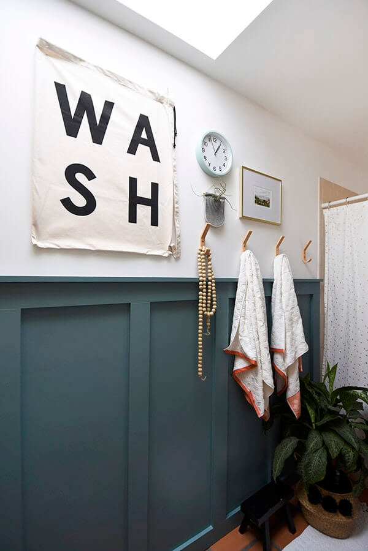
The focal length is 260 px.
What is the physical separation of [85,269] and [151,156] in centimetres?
53

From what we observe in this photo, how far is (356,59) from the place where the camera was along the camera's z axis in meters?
1.12

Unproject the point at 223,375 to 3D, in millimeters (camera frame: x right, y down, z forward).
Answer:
(191, 484, 1243)

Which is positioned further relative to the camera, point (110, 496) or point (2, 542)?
point (110, 496)

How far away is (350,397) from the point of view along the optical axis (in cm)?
127

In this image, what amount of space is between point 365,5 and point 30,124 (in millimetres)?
1212

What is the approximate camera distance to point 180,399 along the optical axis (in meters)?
1.13

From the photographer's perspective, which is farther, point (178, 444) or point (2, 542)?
point (178, 444)

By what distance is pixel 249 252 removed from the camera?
1.27 meters

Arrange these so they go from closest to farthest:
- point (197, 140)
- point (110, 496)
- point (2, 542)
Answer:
point (2, 542), point (110, 496), point (197, 140)

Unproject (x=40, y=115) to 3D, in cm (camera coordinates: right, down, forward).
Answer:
(-46, -52, 83)

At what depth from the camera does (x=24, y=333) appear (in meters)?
0.82

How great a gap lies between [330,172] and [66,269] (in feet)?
6.37

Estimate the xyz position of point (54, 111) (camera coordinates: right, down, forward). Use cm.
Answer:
(-43, -55, 85)

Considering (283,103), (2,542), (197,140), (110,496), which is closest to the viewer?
(2,542)

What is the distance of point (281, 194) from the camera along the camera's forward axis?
1.55m

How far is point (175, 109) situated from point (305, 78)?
683 mm

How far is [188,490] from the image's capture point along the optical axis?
3.80 ft

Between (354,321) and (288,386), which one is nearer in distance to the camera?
(288,386)

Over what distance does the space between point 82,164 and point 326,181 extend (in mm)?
1689

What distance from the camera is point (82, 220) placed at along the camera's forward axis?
0.91m

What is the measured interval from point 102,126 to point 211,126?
0.55 m

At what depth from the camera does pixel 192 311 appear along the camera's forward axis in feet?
3.83
